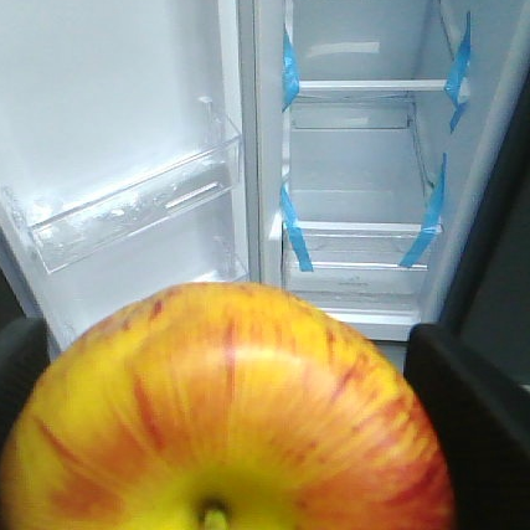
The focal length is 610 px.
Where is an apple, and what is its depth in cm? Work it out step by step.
Position in the image: (225, 412)
Edges: (25, 406), (421, 406)
Size in pixels = 421 - 25 = 396 px
Physical size ≈ 6.0 cm
Distance from the camera = focal length * physical size / size in pixels = 610 * 6.0 / 396 = 9.2 cm
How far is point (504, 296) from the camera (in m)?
1.06
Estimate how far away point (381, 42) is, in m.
1.30
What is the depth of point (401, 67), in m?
1.34
